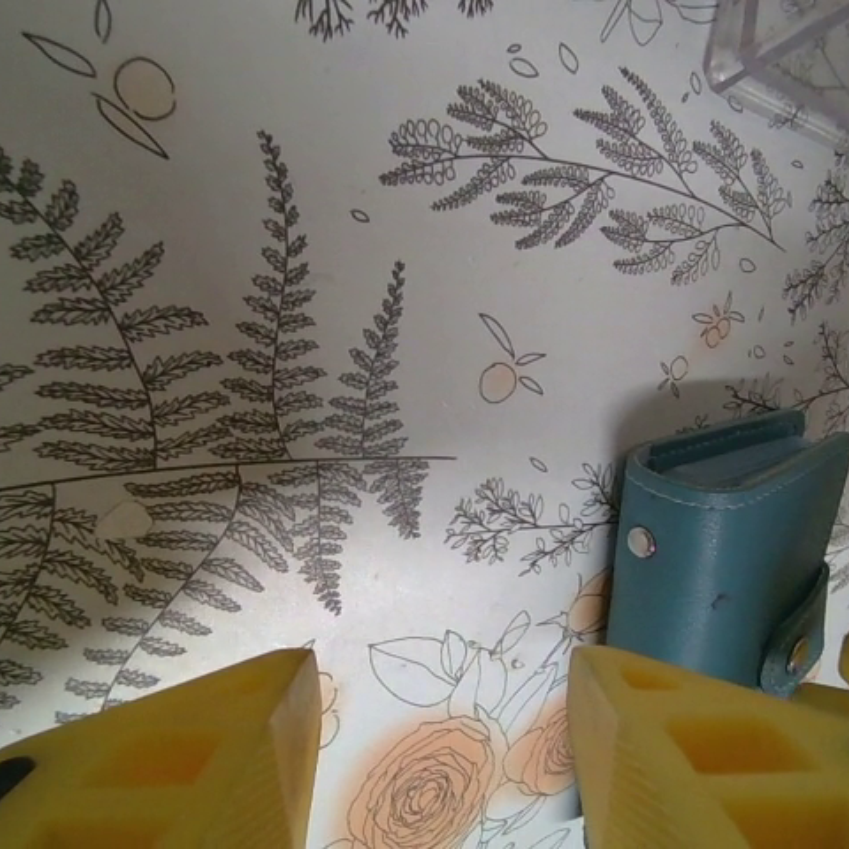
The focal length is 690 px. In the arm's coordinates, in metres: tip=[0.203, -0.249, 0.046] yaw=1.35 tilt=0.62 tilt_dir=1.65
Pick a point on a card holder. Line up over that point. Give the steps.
Card holder: at (731, 504)
Spot straight below the gripper: (334, 579)
Error right in the picture ≈ 0.070 m
Error up in the picture ≈ 0.007 m
Picture right, in the arm's axes = (cos(yaw), sin(yaw)) = (cos(1.35), sin(1.35)) = (0.219, 0.976)
Picture up, in the arm's axes = (-sin(yaw), cos(yaw)) = (-0.976, 0.219)
Move = error right × picture right + error up × picture up = 0.070 × (0.219, 0.976) + 0.007 × (-0.976, 0.219) = (0.008, 0.070) m
Target = tip + move = (0.203, -0.249) + (0.008, 0.070) = (0.211, -0.179) m
Distance to move = √(0.008² + 0.070²) = 0.070 m
Lined up before the move (within 0.02 m)? 0.070 ≥ 0.02, so no
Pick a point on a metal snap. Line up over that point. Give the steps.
Metal snap: at (641, 540)
Spot straight below the gripper: (334, 579)
Error right in the picture ≈ 0.062 m
Error up in the picture ≈ -0.004 m
Picture right, in the arm's axes = (cos(yaw), sin(yaw)) = (cos(1.35), sin(1.35)) = (0.219, 0.976)
Picture up, in the arm's axes = (-sin(yaw), cos(yaw)) = (-0.976, 0.219)
Move = error right × picture right + error up × picture up = 0.062 × (0.219, 0.976) + (-0.004) × (-0.976, 0.219) = (0.017, 0.060) m
Target = tip + move = (0.203, -0.249) + (0.017, 0.060) = (0.220, -0.189) m
Distance to move = √(0.017² + 0.060²) = 0.062 m
Lined up before the move (within 0.02 m)? 0.062 ≥ 0.02, so no
